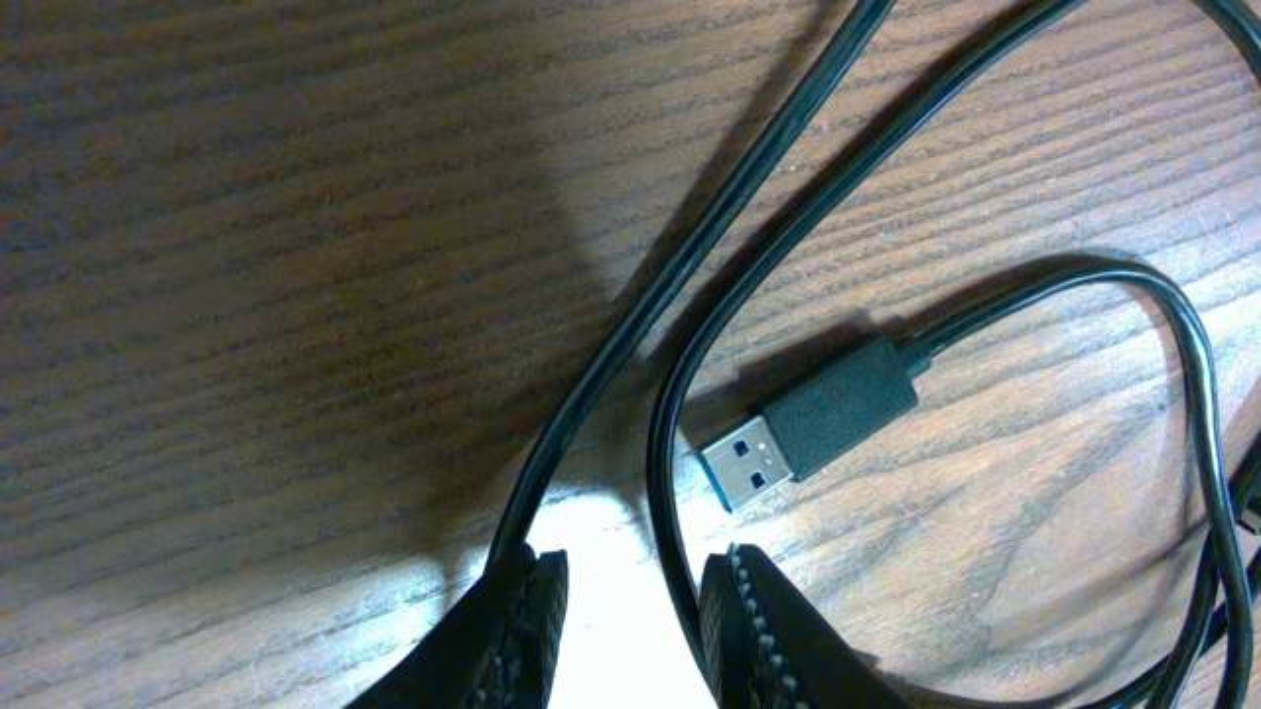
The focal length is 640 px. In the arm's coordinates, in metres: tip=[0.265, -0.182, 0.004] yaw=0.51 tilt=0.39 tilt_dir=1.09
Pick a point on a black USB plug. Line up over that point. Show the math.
Black USB plug: at (856, 394)
Going straight down, the gripper lands at: (599, 529)
Error right in the picture ≈ 0.044 m
Error up in the picture ≈ 0.023 m
Picture right, in the arm's axes = (cos(yaw), sin(yaw)) = (cos(0.51), sin(0.51)) = (0.873, 0.488)
Picture up, in the arm's axes = (-sin(yaw), cos(yaw)) = (-0.488, 0.873)
Move = error right × picture right + error up × picture up = 0.044 × (0.873, 0.488) + 0.023 × (-0.488, 0.873) = (0.027, 0.042) m
Target = tip + move = (0.265, -0.182) + (0.027, 0.042) = (0.292, -0.140) m
Distance to move = √(0.027² + 0.042²) = 0.050 m
Lined up before moving (within 0.02 m)? 0.050 ≥ 0.02, so no
